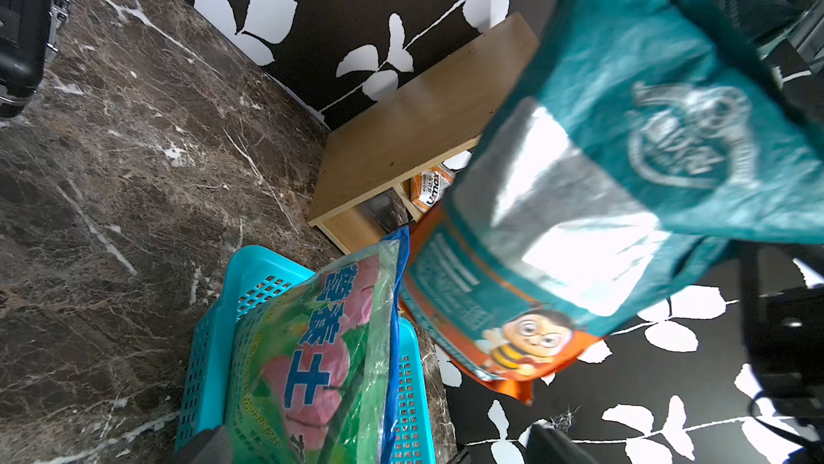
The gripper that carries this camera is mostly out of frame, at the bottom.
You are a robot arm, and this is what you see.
If the gripper were to line up with the blue perforated basket at pixel (261, 274), would it shift left or right? Left
By how much should the gripper move forward to bring its tips level with the blue perforated basket at pixel (261, 274)? Roughly 18.0 cm
